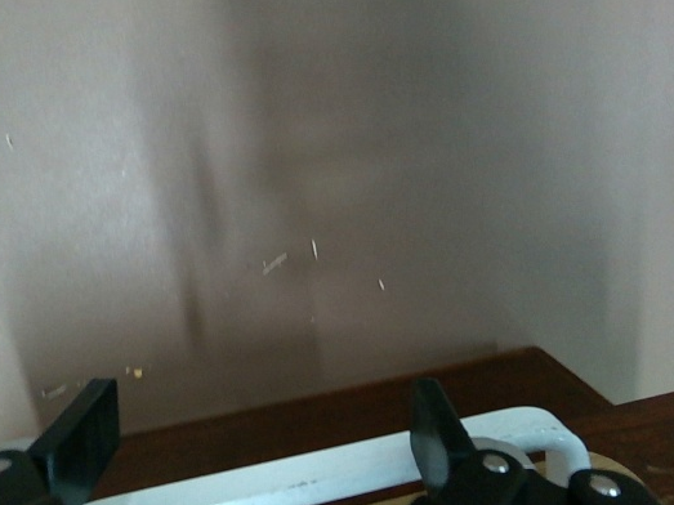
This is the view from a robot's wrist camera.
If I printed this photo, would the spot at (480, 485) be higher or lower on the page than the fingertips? lower
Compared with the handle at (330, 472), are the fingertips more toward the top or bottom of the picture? top
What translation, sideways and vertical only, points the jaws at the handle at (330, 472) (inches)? 0.8 inches to the right, 0.5 inches down
